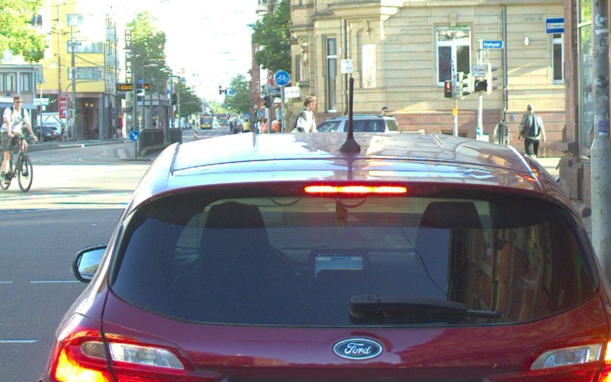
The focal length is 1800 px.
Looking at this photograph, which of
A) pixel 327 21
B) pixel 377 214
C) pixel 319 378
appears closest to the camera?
pixel 319 378

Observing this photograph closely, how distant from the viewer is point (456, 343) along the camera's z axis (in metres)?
4.21

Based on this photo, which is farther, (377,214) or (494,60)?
(494,60)

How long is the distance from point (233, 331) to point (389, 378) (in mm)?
385

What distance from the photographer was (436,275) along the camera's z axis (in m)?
4.21

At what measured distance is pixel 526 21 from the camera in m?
62.1

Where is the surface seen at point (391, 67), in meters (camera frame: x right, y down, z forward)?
(3.01, -4.28, 62.91)

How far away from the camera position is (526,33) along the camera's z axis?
62.1 meters

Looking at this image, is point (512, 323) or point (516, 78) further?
point (516, 78)

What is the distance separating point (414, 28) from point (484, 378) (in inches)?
2316

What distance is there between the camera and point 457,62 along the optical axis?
224 ft

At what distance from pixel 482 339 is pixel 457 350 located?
11cm

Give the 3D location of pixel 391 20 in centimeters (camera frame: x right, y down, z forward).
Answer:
(301, -589, 6270)

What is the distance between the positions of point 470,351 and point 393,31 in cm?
5883

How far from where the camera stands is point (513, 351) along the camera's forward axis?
13.7 feet

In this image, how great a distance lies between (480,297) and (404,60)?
5855 cm

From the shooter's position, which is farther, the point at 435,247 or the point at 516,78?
the point at 516,78

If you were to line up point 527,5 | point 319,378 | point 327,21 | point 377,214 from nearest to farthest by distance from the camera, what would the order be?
point 319,378, point 377,214, point 527,5, point 327,21

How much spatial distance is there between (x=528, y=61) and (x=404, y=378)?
58659 millimetres

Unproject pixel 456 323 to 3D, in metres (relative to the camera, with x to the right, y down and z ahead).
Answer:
(0.35, 0.31, 4.20)

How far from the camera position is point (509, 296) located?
14.1 feet

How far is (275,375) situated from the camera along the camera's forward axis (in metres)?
4.12

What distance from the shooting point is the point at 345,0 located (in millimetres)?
69297
